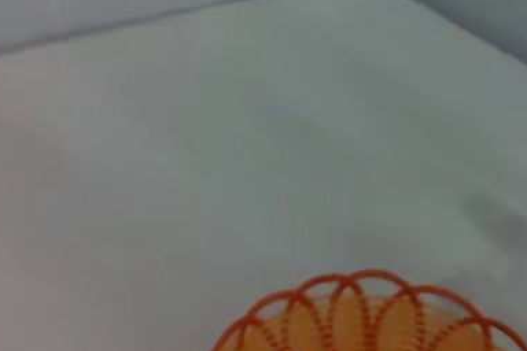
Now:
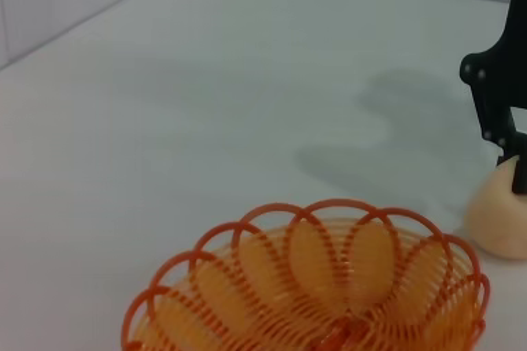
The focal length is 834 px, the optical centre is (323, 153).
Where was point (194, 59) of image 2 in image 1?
[334, 75]
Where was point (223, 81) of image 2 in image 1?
[354, 109]
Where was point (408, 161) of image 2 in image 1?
[509, 263]
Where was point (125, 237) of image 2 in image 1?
[222, 235]
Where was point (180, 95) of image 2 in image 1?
[311, 107]
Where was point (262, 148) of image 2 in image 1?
[373, 194]
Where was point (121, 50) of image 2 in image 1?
[270, 40]
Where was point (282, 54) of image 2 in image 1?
[417, 102]
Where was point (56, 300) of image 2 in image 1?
[142, 276]
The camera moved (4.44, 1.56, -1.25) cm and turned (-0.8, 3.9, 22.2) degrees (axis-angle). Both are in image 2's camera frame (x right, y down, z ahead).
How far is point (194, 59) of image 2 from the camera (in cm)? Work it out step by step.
Same point in image 1: (334, 75)
Lens distortion: small
Without the rotation = (334, 75) rotated by (0.8, -3.9, -22.2) degrees = (246, 76)
Shift in x = 246 - 194 = 52 px
Pixels from centre = 246 - 323 = -77 px
Depth = (focal length * move right - pixels from centre * move ahead) / shift = (834 * 4.44 - (-77) * (-1.25)) / 52 = (3702.96 - 96.25) / 52 = 3606.71 / 52 = 69.4 cm
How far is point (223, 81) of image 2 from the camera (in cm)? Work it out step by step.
Same point in image 1: (354, 109)
Lens distortion: small
Without the rotation = (354, 109) rotated by (0.8, -3.9, -22.2) degrees = (277, 100)
Shift in x = 277 - 223 = 54 px
Pixels from centre = 277 - 323 = -46 px
Depth = (focal length * move right - pixels from centre * move ahead) / shift = (834 * 4.44 - (-46) * (-1.25)) / 54 = (3702.96 - 57.5) / 54 = 3645.46 / 54 = 67.5 cm
